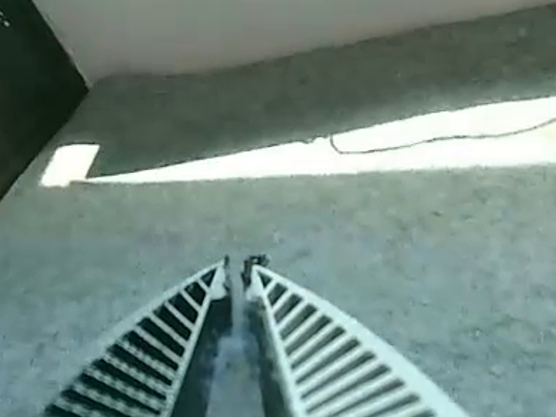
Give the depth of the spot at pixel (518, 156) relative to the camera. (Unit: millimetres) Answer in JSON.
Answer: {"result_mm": 379}
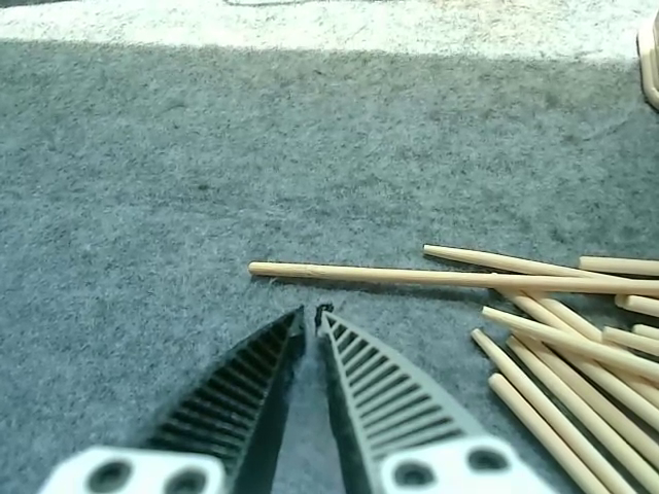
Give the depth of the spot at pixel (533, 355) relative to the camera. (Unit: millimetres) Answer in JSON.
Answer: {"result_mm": 166}
